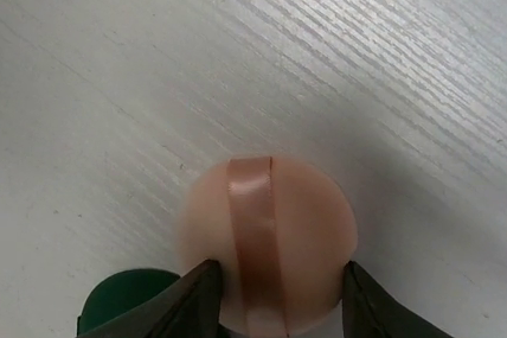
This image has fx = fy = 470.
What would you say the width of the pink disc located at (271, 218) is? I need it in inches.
2.2 inches
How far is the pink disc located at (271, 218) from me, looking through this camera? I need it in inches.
5.3 inches
